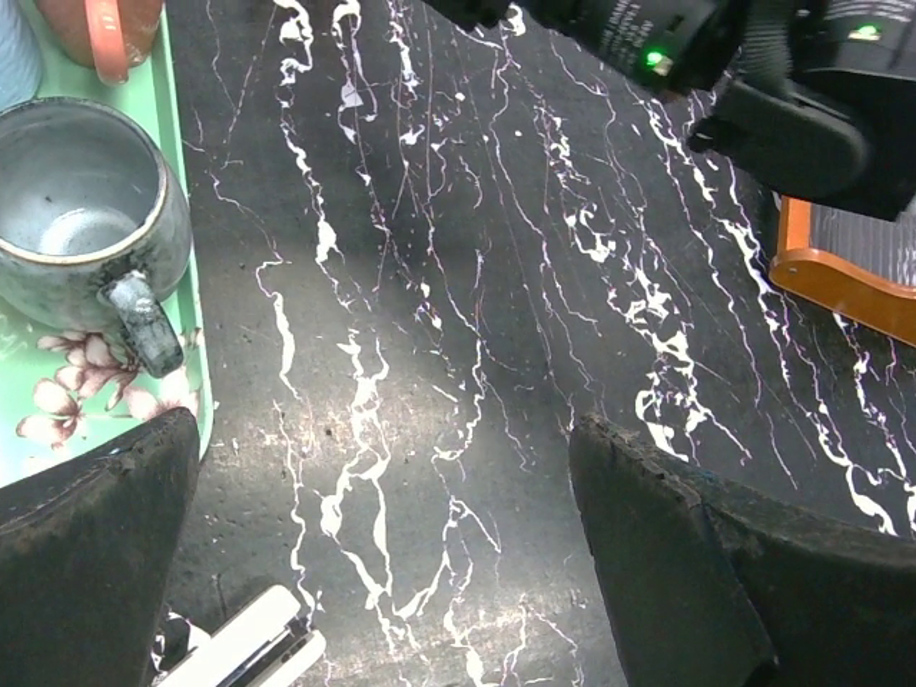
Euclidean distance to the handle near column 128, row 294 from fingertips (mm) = 158
